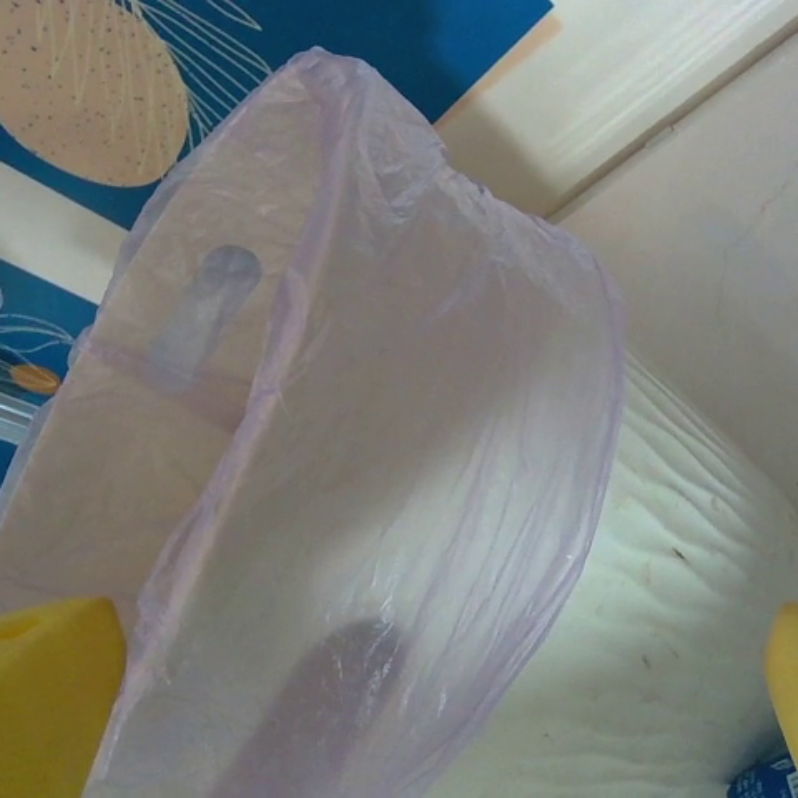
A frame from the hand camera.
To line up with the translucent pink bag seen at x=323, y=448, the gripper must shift left.
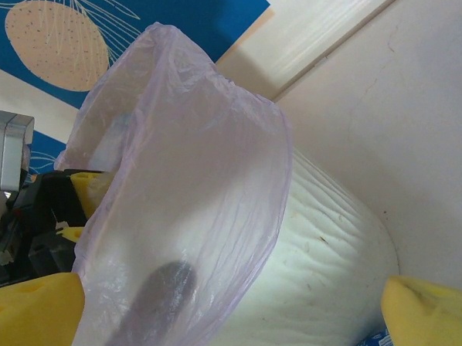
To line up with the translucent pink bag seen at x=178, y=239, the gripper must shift left.
